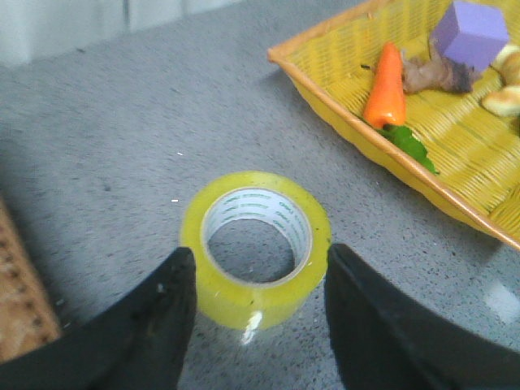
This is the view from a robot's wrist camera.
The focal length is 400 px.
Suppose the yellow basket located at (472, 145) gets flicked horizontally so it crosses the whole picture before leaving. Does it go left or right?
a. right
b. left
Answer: b
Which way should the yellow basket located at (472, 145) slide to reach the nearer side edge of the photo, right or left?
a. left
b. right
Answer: b
